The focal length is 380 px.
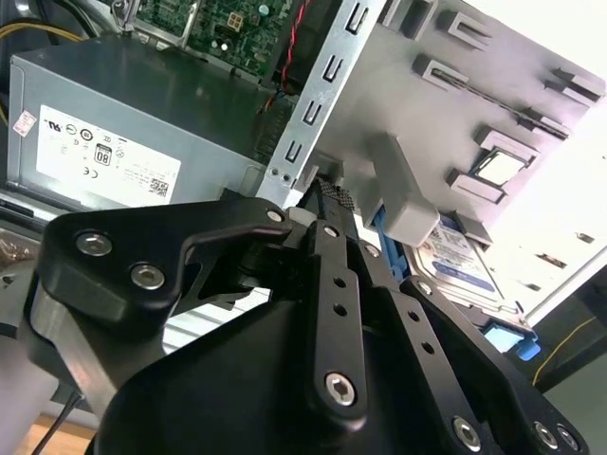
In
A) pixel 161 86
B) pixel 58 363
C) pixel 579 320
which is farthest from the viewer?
pixel 579 320

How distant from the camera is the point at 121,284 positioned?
67 millimetres

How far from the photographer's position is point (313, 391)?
0.198 feet

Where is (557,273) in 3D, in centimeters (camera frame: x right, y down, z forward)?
(30.2, 5.6, 44.0)

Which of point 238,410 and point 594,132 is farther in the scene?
point 594,132

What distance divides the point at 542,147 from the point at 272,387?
1.249 ft

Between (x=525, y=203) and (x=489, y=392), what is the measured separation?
36.3 centimetres

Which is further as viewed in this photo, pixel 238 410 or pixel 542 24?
pixel 542 24

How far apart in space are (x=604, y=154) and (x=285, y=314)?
0.42 m

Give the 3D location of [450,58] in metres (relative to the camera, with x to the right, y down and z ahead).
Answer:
(0.125, -0.141, 0.314)

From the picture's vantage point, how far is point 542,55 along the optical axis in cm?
31.2

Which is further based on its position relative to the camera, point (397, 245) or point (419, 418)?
point (397, 245)

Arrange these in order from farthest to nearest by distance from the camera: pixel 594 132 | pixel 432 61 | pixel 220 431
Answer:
pixel 594 132
pixel 432 61
pixel 220 431

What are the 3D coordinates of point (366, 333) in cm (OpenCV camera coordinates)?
(1.6, 2.6, 9.2)

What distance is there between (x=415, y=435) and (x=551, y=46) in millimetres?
362

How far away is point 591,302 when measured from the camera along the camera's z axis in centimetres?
144.5

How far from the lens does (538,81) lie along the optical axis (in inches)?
12.64

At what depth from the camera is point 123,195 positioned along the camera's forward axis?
22.5 cm

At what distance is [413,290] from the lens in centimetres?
11.5

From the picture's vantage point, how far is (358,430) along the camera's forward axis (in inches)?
2.36

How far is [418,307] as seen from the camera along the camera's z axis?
0.327 feet

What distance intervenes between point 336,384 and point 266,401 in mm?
12

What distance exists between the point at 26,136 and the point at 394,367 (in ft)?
0.75
